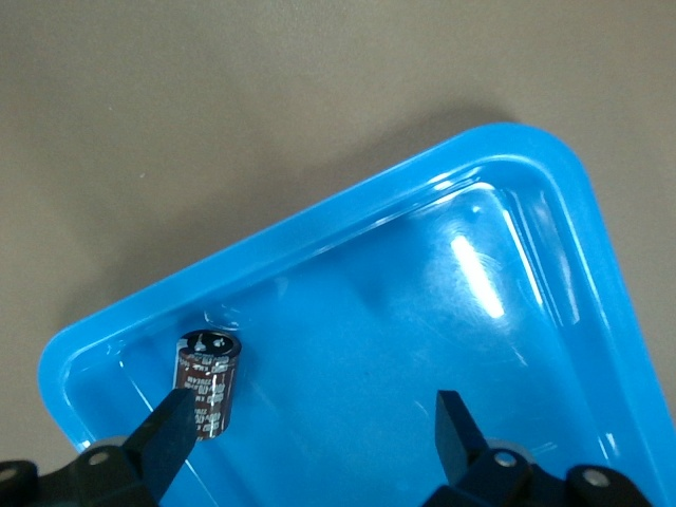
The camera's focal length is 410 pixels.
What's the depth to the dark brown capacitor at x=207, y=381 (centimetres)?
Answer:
~18.9 centimetres.
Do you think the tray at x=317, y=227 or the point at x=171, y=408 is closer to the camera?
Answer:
The point at x=171, y=408.
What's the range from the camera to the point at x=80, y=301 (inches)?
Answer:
~8.4 inches.
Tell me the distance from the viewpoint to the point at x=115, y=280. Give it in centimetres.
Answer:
~21.0 centimetres.
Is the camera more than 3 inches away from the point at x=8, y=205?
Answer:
Yes.
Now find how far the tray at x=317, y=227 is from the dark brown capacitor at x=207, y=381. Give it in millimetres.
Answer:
~91 millimetres.
